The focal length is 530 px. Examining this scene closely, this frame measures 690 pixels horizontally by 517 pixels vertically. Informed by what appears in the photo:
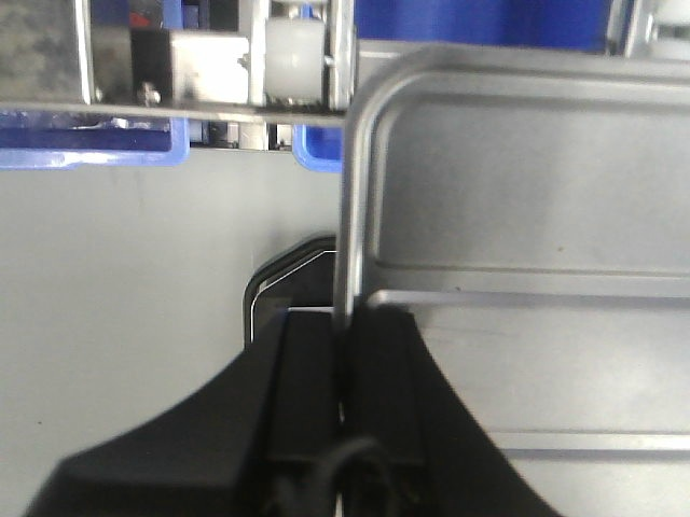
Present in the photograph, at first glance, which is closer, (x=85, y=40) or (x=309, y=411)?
(x=309, y=411)

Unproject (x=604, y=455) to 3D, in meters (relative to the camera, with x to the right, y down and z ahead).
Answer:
(0.072, 0.058, 0.142)

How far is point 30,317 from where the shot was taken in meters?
0.92

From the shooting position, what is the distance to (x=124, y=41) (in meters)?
0.20

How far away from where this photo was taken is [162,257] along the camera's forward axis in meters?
0.93

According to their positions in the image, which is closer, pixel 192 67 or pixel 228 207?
pixel 192 67

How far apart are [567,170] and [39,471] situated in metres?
1.48

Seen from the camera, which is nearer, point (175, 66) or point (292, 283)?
point (175, 66)

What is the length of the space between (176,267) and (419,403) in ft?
2.97

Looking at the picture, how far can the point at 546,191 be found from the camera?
112 mm

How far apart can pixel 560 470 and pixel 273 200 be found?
2.746ft

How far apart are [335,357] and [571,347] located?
62mm

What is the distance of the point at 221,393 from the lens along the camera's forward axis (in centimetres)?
8.0

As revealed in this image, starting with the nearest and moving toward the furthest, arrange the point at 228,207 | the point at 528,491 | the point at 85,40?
the point at 528,491 → the point at 85,40 → the point at 228,207

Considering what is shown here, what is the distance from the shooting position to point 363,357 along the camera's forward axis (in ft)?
0.32

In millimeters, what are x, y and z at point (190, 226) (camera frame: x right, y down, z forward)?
(-254, -20, 918)

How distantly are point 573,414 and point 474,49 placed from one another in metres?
0.09

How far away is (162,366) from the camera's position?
959mm

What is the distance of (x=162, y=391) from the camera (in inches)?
40.31

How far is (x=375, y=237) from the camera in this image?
11.5 centimetres

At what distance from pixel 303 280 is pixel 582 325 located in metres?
0.87

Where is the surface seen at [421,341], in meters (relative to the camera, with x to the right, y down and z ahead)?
(0.017, 0.021, 0.105)

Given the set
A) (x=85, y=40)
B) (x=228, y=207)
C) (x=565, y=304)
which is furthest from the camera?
(x=228, y=207)
